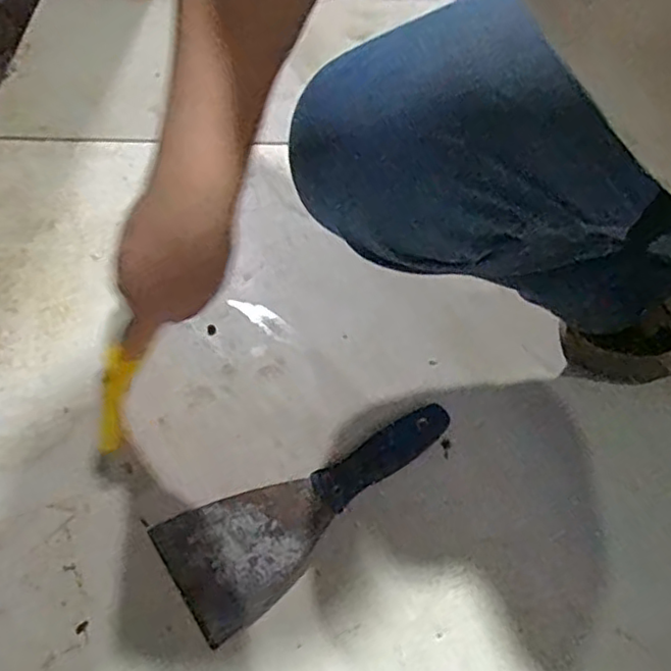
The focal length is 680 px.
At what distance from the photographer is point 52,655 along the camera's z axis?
0.44m

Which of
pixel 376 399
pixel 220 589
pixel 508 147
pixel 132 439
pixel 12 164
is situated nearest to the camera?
pixel 508 147

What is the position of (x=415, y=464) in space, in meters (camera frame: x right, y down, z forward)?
(0.064, 0.103, 0.543)

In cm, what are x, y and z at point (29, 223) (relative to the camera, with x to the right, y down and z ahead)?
(-31.3, -11.4, 69.2)

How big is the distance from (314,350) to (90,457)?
0.688 feet

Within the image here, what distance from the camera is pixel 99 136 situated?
80.8cm

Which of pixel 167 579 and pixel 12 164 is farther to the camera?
pixel 12 164

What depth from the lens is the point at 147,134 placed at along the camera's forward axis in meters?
0.80

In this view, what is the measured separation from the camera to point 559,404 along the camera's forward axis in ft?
1.99

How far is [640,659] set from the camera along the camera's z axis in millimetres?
460

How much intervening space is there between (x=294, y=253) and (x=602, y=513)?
1.214ft

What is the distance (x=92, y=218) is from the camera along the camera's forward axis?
27.51 inches

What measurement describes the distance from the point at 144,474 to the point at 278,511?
110 mm

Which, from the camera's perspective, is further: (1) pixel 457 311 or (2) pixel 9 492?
(1) pixel 457 311

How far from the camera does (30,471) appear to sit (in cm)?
51.7

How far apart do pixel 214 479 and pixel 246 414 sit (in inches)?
2.57

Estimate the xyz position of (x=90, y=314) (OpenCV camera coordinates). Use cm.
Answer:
(-22.5, -1.9, 62.0)

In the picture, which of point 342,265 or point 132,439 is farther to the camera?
point 342,265

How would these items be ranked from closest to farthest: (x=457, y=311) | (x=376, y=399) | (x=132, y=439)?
(x=132, y=439), (x=376, y=399), (x=457, y=311)

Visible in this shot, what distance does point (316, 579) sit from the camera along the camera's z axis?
0.48 m

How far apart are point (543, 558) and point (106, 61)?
2.677 ft

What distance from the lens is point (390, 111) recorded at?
415mm

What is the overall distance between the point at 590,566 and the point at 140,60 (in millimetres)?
811
